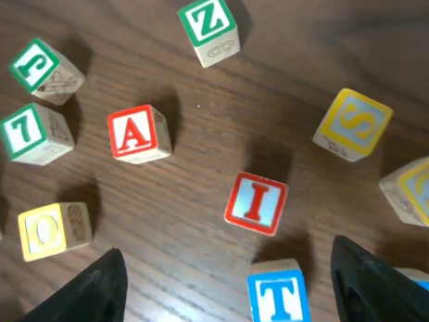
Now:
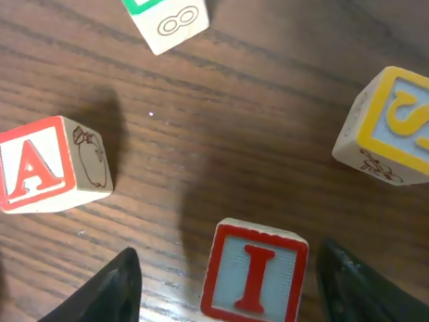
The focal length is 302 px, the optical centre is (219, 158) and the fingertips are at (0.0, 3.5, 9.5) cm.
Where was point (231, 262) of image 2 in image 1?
[244, 192]
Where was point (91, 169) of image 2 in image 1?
[162, 138]
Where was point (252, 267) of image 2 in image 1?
[255, 196]
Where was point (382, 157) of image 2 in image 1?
[335, 141]
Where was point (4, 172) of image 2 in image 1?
[115, 135]
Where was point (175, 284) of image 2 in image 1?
[208, 213]
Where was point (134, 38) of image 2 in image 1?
[190, 56]
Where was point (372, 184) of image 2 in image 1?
[337, 159]
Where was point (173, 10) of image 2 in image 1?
[219, 43]
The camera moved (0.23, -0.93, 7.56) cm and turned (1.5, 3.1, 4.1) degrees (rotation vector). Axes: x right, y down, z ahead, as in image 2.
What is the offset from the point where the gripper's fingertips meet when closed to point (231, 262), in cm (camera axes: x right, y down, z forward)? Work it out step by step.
Match in image 1: (244, 192)
Lens distortion: small
With the camera's turn undone = (244, 192) rotated by (-1.5, -3.1, -4.1) degrees = (230, 199)
Parallax in y = 199 - 262 = -63 px
Pixels from centre = 199 - 158 = 41 px
Depth = (focal length * move down - pixels from centre * move ahead) / parallax = (302 * (-0.93) - 41 * 7.56) / (-63) = (-280.86 - 309.96) / (-63) = -590.82 / (-63) = 9.4 cm
Right of the camera = (x - centre x) * depth / focal length = (231 - 219) * 9.4 / 302 = 0.4 cm
Down from the camera = (y - centre y) * depth / focal length = (262 - 158) * 9.4 / 302 = 3.2 cm
From the fingertips = (right, down, depth) - fingertips = (0.4, 3.2, 9.4) - (0.0, 3.5, 9.5) = (0.4, -0.3, -0.1) cm
Would closing now pinch that exact spot? yes
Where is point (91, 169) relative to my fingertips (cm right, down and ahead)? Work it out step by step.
Match in image 1: (162, 138)
Lens distortion: small
With the camera's turn undone = (162, 138) rotated by (-1.5, -3.1, -4.1) degrees = (144, 150)
Parallax in x = 144 - 91 = 53 px
Pixels from centre = 144 - 219 = -75 px
Depth = (focal length * move right - pixels from centre * move ahead) / parallax = (302 * 0.23 - (-75) * 7.56) / 53 = (69.46 - (-567)) / 53 = 636.46 / 53 = 12.0 cm
Right of the camera = (x - centre x) * depth / focal length = (91 - 219) * 12.0 / 302 = -5.1 cm
Down from the camera = (y - centre y) * depth / focal length = (169 - 158) * 12.0 / 302 = 0.4 cm
From the fingertips = (right, down, depth) - fingertips = (-5.1, 0.4, 12.0) - (0.0, 3.5, 9.5) = (-5.1, -3.1, 2.5) cm
Would closing now pinch that exact spot? no
